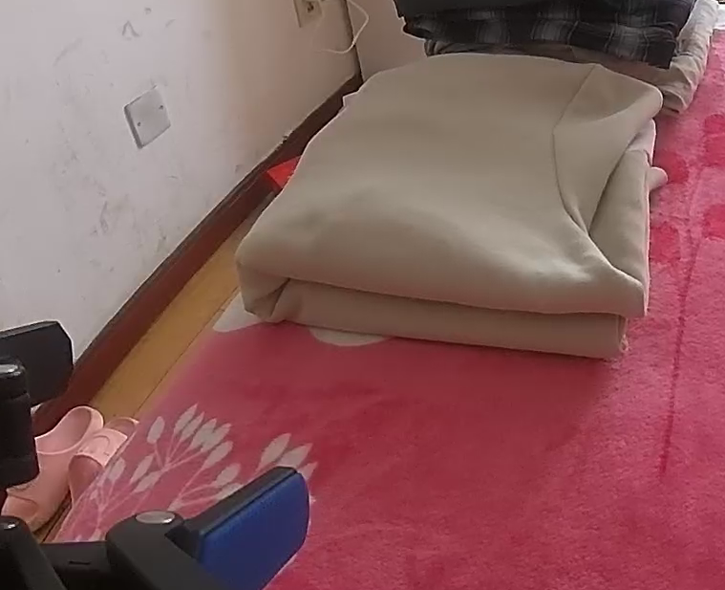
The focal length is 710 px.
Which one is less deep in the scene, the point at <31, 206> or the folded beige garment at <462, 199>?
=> folded beige garment at <462, 199>
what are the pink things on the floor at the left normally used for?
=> They're slip-on shoes, worn on the feet for walking around.
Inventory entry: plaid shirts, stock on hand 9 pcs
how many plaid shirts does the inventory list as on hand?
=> The inventory lists 9 pcs on hand.
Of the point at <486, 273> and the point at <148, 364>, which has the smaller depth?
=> point at <486, 273>
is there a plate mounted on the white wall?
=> Yes, there's a square plate on the wall at the left.
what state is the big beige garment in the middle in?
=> Neatly folded
